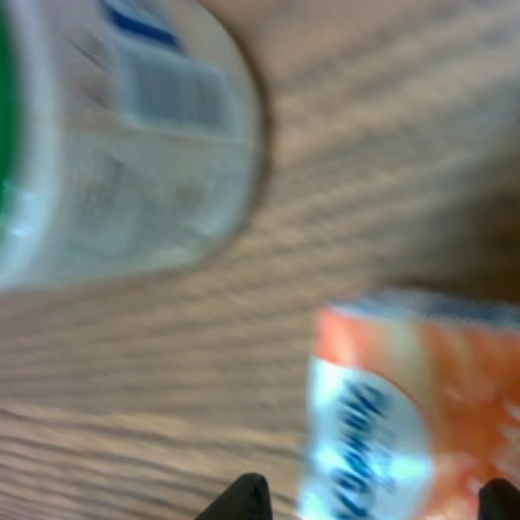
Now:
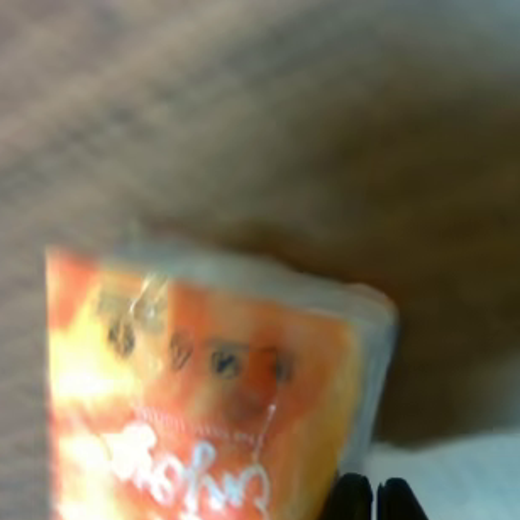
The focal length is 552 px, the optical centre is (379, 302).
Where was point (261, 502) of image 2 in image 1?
out of view
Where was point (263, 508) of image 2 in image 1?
out of view
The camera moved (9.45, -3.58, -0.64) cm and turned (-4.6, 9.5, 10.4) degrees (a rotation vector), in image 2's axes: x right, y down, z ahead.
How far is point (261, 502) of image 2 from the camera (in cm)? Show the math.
Match in image 1: out of view, so can't triangulate
Depth by eye ≈ 8.4 cm
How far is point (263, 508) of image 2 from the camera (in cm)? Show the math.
Match in image 1: out of view, so can't triangulate
Depth by eye ≈ 8.4 cm
